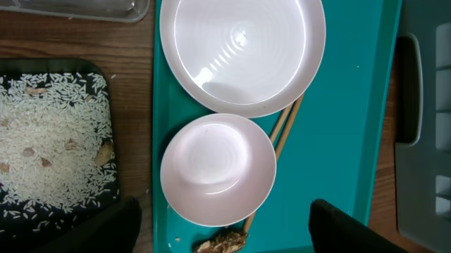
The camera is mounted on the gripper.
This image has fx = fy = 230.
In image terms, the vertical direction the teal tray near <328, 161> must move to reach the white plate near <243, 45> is up.
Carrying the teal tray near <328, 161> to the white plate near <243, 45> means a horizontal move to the left in the frame.
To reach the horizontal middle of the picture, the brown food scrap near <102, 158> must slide right.
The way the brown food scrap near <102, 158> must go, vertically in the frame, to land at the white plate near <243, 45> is up.
